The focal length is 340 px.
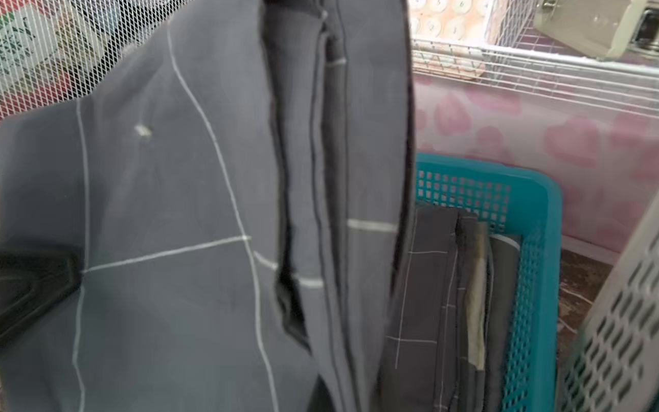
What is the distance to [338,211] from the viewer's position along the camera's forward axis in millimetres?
81

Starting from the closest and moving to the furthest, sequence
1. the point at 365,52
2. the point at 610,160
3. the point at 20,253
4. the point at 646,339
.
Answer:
the point at 365,52 → the point at 20,253 → the point at 646,339 → the point at 610,160

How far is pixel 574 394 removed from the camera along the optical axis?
0.280 meters

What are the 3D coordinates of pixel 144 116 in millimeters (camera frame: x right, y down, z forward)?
(-67, -30, 126)

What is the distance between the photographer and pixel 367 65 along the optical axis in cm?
7.6

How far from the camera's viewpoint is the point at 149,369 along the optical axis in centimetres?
13.4

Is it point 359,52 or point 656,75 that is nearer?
point 359,52

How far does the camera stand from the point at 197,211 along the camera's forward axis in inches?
4.95

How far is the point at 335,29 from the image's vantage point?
76mm

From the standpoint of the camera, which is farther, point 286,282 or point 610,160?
point 610,160

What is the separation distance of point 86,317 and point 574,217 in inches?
20.02

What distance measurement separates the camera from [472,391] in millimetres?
318

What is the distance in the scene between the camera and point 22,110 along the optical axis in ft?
1.273

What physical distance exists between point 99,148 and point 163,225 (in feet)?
0.128

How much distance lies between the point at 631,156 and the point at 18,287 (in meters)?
0.497

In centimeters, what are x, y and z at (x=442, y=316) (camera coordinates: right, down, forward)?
(11.4, 10.3, 34.7)

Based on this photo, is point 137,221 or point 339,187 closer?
point 339,187

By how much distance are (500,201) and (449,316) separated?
0.159m

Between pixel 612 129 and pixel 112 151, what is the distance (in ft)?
1.456

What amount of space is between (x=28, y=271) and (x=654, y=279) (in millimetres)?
276

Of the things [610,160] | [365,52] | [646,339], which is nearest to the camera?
[365,52]

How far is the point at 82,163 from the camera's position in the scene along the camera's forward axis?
0.137 meters

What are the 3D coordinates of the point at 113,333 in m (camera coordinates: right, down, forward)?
(-0.080, 0.044, 0.136)
